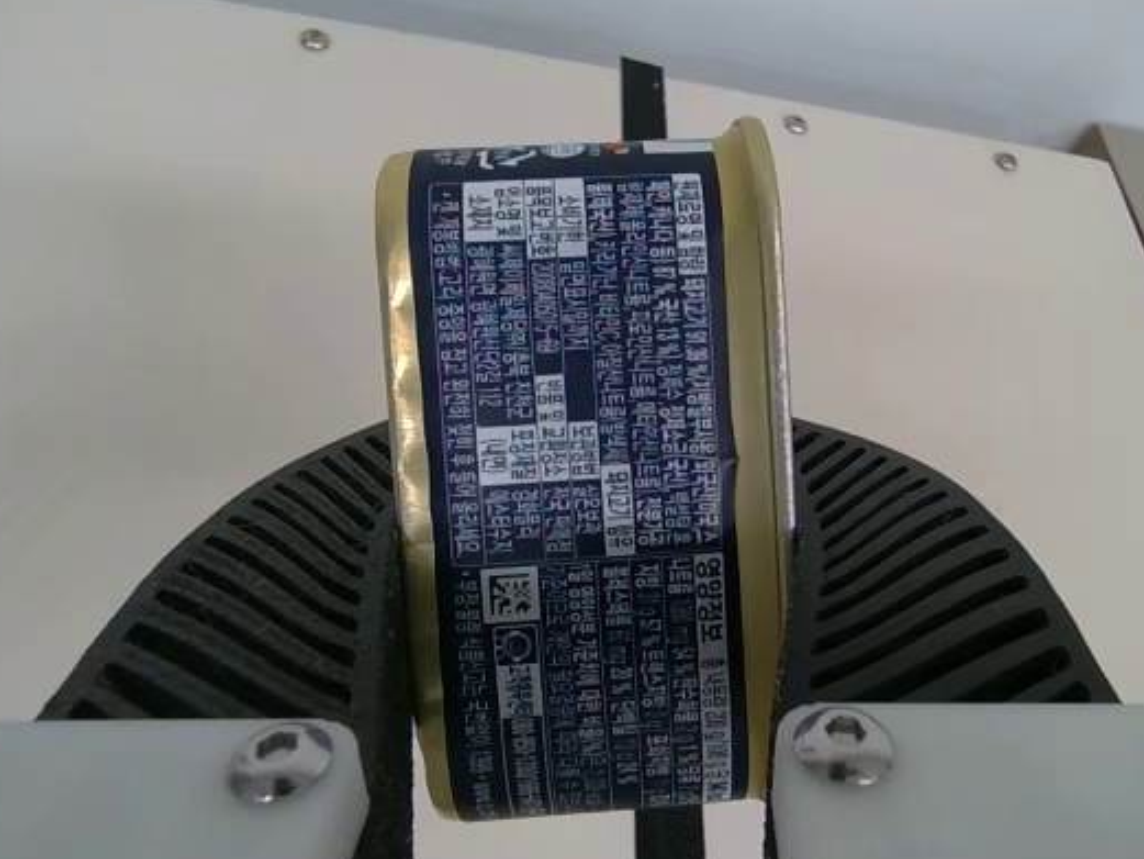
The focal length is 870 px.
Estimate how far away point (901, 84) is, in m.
0.558
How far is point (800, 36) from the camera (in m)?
0.521
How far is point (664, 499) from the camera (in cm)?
9.7
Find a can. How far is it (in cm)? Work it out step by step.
Location: (585, 313)
Opposite edges: (571, 143), (620, 807)
Span in the image = √((620 − 571)² + (807 − 143)²) = 666 px
Actual span ≈ 7.8 cm
Depth = focal length × actual span / span in the image = 870 × 7.8 / 666 = 10.2 cm
